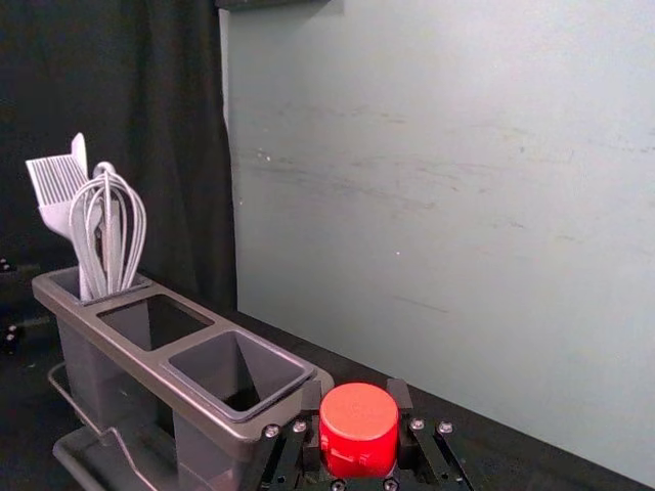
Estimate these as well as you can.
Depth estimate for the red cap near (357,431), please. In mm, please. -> 124
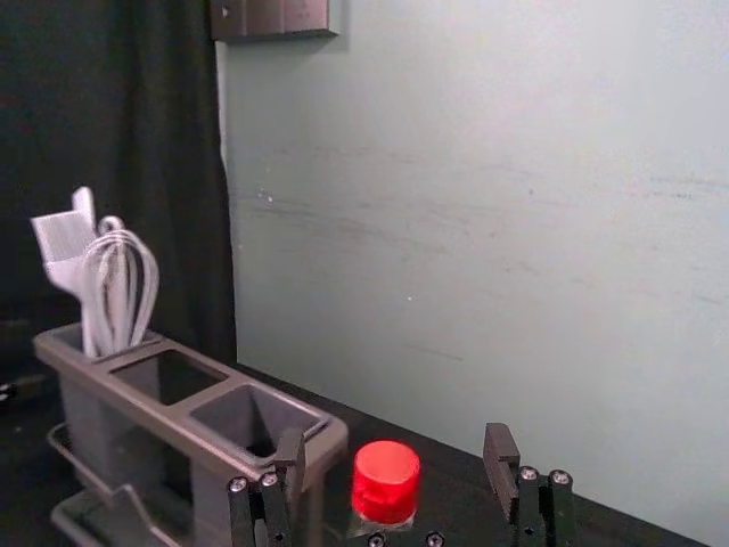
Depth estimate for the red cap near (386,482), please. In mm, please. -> 188
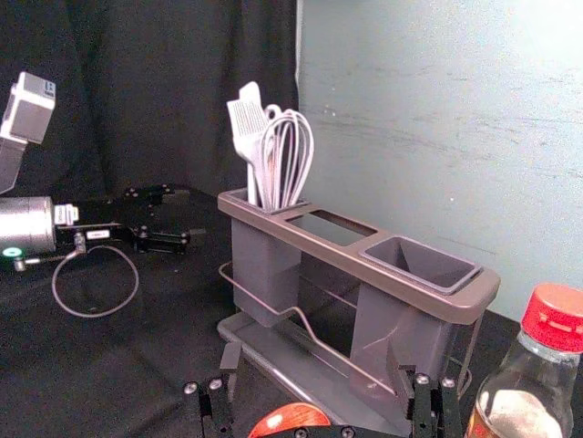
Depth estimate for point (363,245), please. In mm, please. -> 251
